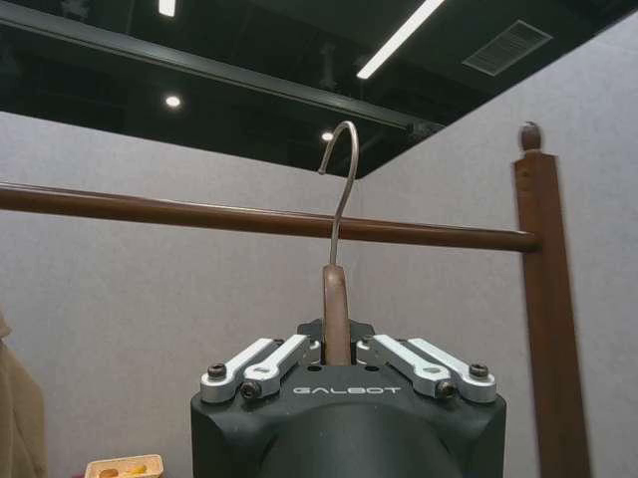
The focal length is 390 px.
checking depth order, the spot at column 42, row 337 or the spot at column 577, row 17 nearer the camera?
The spot at column 42, row 337.

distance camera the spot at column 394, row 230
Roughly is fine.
Roughly 40 cm.

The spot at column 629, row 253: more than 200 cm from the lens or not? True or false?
False.

